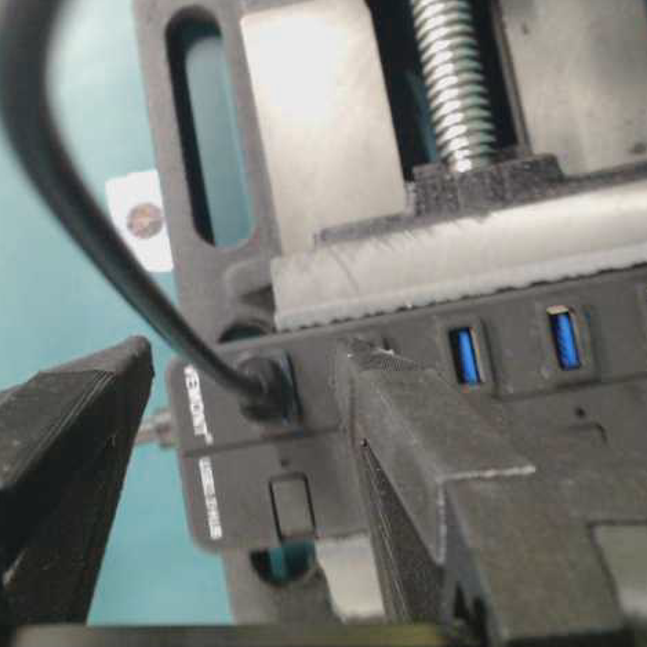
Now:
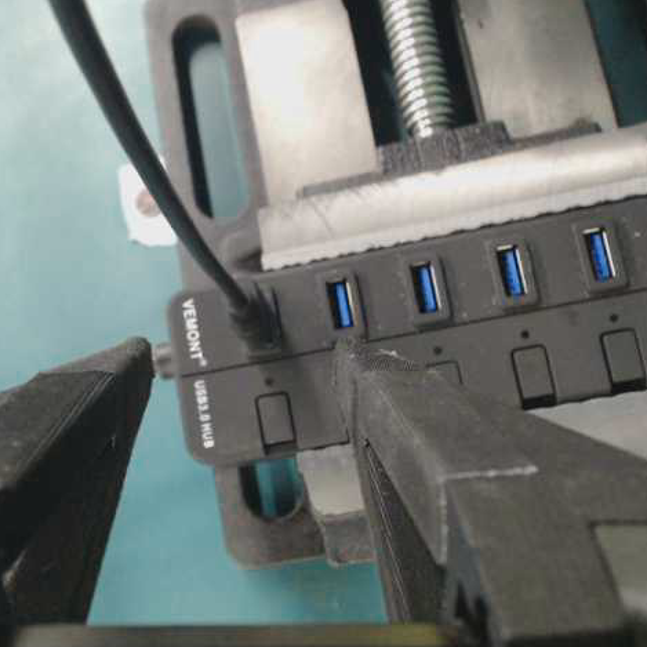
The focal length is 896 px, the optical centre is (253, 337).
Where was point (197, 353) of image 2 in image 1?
[202, 429]
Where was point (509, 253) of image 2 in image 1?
[564, 317]
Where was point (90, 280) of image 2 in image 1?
[77, 311]
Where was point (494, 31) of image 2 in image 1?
[541, 37]
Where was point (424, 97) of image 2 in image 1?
[462, 122]
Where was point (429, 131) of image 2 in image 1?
[469, 164]
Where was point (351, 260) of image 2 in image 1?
[379, 320]
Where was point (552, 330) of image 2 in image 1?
[611, 408]
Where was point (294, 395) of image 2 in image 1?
[313, 479]
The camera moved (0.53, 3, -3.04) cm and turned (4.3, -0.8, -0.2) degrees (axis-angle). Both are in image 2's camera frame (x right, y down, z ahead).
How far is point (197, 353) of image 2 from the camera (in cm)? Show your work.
In image 1: (202, 429)
Lens distortion: small
With the camera's turn undone = (202, 429) rotated by (-4.3, 0.8, 0.2) degrees = (214, 497)
Disparity in y = 497 − 353 = 144 px
Pixels from centre = 497 − 337 = 160 px
Depth = (focal length × move down − pixels from centre × move ahead) / disparity = (896 × 3 − 160 × (-3.04)) / 144 = (2688 − (-486.4)) / 144 = 3174.4 / 144 = 22.0 cm
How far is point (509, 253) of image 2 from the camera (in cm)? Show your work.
In image 1: (564, 317)
Lens distortion: small
With the camera's turn undone = (564, 317) rotated by (-4.3, 0.8, 0.2) degrees = (578, 385)
Disparity in y = 385 − 253 = 132 px
Pixels from centre = 385 − 337 = 48 px
Depth = (focal length × move down − pixels from centre × move ahead) / disparity = (896 × 3 − 48 × (-3.04)) / 132 = (2688 − (-145.92)) / 132 = 2833.92 / 132 = 21.5 cm
